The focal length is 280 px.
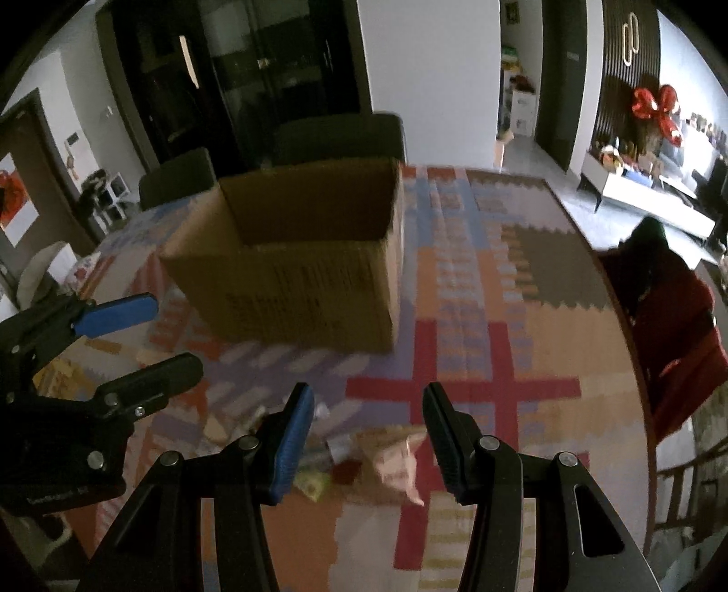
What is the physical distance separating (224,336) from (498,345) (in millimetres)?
335

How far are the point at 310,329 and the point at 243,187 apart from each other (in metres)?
0.202

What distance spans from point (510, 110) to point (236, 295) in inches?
142.84

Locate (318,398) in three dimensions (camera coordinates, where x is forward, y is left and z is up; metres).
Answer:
(0.281, 0.052, -0.088)

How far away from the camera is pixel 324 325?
267 millimetres

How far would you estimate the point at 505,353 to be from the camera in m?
0.283

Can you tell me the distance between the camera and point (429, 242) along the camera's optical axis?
0.401m

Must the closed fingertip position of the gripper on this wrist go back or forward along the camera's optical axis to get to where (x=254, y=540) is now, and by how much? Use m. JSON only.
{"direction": "back", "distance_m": 0.087}

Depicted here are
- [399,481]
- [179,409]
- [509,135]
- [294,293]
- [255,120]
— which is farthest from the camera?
[509,135]

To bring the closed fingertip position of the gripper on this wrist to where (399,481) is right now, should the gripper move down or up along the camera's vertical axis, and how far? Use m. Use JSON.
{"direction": "down", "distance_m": 0.097}

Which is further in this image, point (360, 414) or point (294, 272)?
point (360, 414)

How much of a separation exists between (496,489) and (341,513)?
212 millimetres

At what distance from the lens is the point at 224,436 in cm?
25.3

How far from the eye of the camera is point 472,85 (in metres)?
0.881

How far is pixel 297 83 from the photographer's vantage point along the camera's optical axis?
1020 millimetres

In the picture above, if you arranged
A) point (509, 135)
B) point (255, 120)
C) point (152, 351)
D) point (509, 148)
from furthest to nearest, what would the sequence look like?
point (509, 148) > point (509, 135) > point (255, 120) > point (152, 351)

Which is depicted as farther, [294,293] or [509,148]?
[509,148]

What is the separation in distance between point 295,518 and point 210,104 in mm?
1838

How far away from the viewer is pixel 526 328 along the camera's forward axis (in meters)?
0.298

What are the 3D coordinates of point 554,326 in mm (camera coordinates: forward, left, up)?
(293, -231, -15)

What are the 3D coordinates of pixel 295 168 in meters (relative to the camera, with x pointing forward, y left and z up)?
(0.282, 0.083, 0.166)

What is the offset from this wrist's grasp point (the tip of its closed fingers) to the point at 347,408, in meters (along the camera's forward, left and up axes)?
(0.142, 0.022, -0.059)

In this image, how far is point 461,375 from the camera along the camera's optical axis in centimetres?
27.7

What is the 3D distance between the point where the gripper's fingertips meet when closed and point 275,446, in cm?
6.0

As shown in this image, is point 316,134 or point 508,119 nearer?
point 316,134

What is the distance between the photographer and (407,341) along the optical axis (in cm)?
30.8

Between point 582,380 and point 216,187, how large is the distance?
1.651 ft
